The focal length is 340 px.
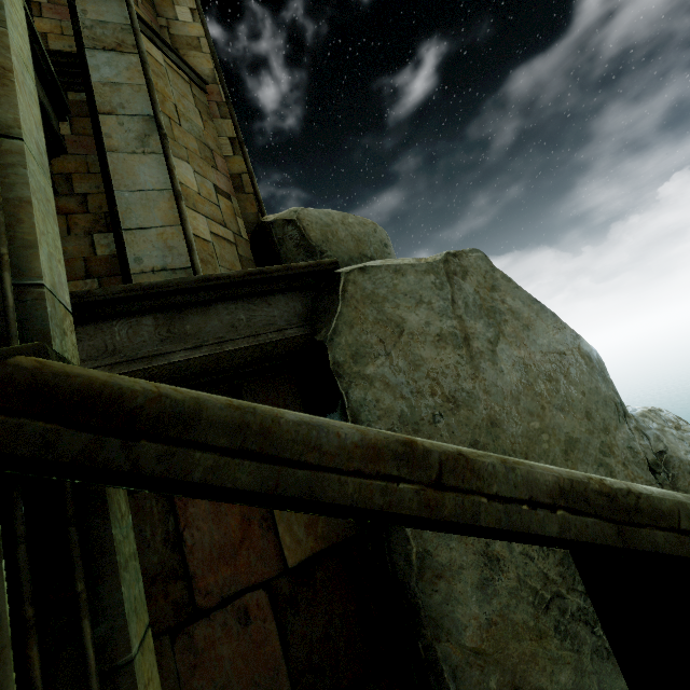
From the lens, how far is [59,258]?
132 centimetres

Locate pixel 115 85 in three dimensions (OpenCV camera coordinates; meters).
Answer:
(-2.99, -3.39, 4.51)

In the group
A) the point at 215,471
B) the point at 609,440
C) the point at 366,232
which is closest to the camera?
the point at 215,471

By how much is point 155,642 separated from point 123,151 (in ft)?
16.9

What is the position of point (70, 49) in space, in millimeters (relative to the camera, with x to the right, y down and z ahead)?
(-4036, -4353, 5074)

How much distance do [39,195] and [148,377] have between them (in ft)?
7.55

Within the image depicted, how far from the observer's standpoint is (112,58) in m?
4.62

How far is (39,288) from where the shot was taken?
1.09 m

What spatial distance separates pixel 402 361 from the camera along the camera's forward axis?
3617mm

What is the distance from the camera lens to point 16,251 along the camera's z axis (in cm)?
109

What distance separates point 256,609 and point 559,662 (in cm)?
275

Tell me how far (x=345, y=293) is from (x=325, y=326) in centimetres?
43

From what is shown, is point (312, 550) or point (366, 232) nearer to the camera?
point (312, 550)

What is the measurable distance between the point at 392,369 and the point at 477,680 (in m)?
2.77

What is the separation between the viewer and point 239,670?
294cm

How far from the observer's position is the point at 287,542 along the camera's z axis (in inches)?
132

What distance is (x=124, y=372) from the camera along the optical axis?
3.21 meters

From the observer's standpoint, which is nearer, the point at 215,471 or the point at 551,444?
the point at 215,471

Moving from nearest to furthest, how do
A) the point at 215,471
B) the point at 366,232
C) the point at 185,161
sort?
the point at 215,471 < the point at 185,161 < the point at 366,232

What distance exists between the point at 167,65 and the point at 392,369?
630 cm

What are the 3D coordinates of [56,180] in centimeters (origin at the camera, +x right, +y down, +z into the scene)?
(-368, -210, 440)

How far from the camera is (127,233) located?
3.94 meters

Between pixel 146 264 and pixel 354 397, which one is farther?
pixel 146 264
